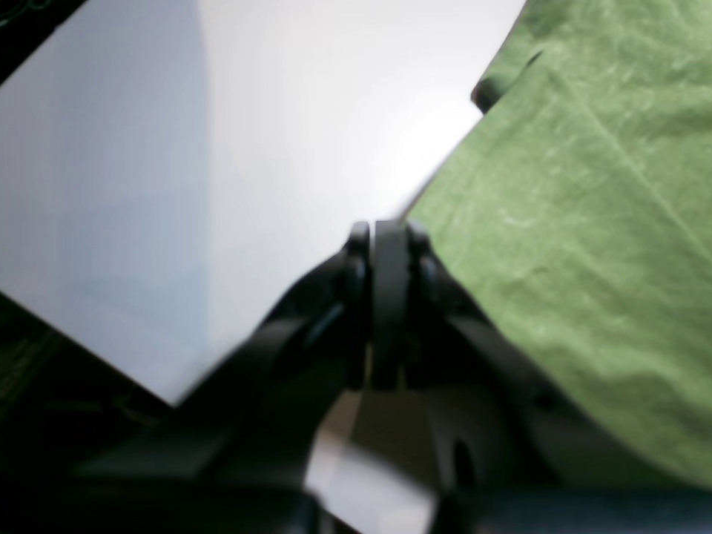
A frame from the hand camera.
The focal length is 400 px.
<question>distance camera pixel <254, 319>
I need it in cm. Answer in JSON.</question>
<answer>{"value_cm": 20.3}</answer>
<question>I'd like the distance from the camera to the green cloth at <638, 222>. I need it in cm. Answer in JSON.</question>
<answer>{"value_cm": 23.0}</answer>
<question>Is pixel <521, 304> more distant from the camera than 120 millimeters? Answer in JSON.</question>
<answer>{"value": true}</answer>
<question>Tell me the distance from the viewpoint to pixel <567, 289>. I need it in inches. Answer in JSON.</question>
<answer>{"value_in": 8.5}</answer>
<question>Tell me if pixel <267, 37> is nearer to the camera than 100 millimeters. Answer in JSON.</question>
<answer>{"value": false}</answer>
